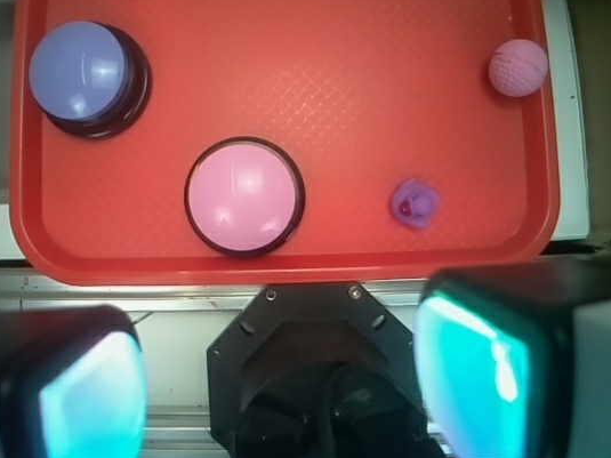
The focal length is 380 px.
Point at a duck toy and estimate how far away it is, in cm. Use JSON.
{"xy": [415, 201], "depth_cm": 26.8}
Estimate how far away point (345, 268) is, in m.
0.265
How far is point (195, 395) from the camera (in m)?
0.278
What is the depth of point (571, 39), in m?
0.296
